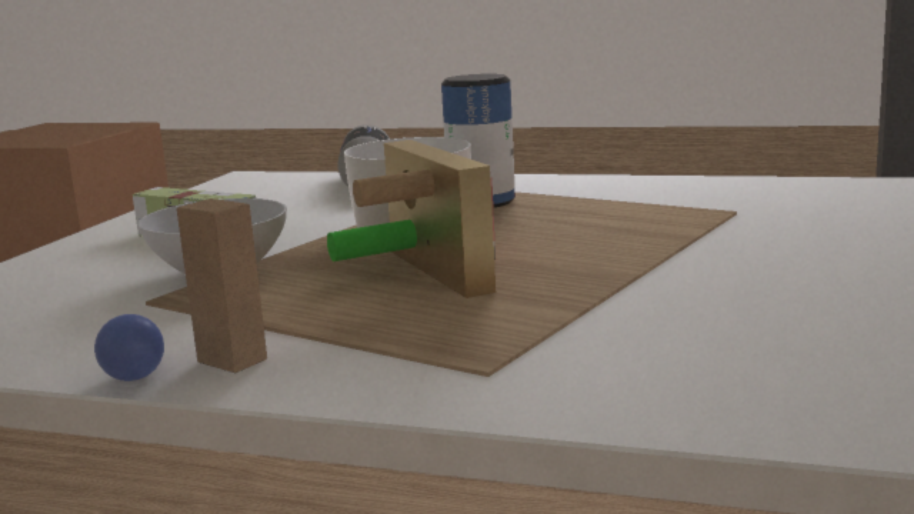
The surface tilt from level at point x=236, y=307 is 90 deg.
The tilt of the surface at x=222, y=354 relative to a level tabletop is 90 deg.
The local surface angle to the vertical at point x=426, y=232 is 0 deg.
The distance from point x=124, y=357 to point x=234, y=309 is 7 centimetres.
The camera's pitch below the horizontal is 16 deg.
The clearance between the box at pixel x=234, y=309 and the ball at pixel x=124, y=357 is 2 centimetres.
